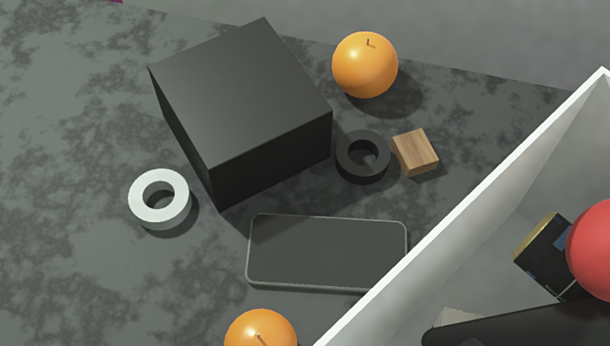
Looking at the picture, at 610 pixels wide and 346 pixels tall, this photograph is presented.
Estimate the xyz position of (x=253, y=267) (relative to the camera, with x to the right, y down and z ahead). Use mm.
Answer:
(-49, 89, 604)

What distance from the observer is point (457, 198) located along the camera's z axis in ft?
2.13

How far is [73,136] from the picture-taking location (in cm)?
68.6

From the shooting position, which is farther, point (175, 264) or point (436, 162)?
point (436, 162)

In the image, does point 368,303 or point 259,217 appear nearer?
point 368,303

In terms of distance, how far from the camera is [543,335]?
1.494ft

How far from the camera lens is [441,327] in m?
0.46

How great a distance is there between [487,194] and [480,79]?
1.079ft

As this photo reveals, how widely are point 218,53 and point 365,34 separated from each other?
158mm

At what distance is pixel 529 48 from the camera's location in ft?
3.65

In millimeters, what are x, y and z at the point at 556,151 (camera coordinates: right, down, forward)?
(213, -18, 541)

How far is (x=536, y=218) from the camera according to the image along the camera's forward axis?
62.2cm

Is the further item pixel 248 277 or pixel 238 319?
pixel 248 277

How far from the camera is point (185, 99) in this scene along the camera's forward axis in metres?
0.60

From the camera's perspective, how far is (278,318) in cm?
53.9

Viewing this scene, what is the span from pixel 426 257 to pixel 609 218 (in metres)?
0.13

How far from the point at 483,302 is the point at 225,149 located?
276mm
